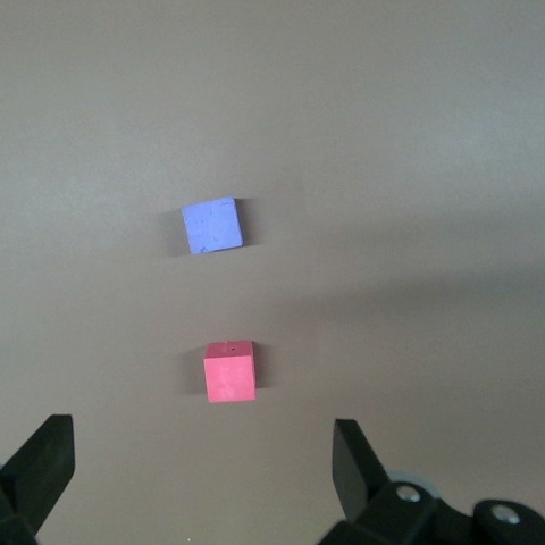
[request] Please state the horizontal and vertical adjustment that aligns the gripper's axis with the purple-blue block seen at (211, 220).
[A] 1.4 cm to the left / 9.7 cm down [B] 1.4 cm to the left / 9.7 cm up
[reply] [B]
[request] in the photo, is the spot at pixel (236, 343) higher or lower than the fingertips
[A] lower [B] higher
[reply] [B]
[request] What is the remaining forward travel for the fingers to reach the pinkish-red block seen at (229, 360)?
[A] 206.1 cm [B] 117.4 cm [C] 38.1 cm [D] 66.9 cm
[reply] [C]
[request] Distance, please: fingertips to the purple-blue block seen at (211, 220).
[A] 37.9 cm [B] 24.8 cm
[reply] [A]
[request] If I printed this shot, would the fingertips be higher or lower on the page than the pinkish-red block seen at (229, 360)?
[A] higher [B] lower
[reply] [B]
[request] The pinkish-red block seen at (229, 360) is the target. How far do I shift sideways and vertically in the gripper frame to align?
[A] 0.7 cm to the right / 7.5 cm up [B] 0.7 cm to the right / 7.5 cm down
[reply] [B]
